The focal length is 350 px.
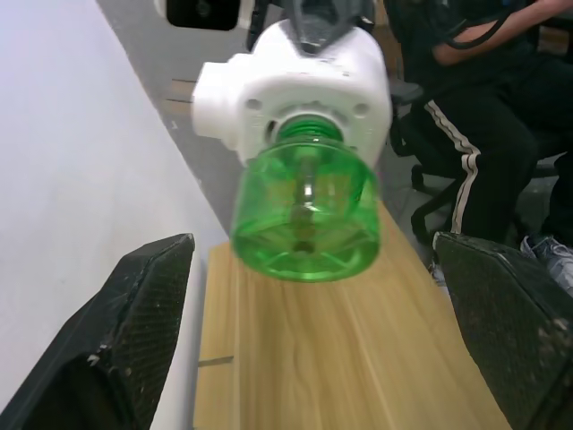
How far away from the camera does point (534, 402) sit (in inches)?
2.48

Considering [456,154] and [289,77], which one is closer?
[289,77]

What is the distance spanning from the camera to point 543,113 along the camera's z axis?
915 mm

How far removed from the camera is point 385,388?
0.324 meters

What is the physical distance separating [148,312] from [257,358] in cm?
35.4

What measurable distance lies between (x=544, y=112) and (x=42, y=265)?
1123mm

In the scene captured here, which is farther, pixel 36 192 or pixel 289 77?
pixel 36 192

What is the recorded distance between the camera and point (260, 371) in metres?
0.380

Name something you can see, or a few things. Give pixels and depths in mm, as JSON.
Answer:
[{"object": "green bottle", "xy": [306, 219], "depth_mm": 96}]

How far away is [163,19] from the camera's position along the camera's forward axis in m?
0.190

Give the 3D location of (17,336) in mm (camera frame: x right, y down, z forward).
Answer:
(-170, 78, 223)

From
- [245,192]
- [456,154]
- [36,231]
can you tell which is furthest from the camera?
[456,154]

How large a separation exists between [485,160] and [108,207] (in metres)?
0.885

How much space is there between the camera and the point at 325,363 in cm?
36.4

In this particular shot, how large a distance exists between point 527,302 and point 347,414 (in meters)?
0.301

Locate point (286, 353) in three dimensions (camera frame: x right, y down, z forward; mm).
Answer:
(2, 153, 388)

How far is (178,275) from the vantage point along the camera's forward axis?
88mm

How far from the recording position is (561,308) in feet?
0.200
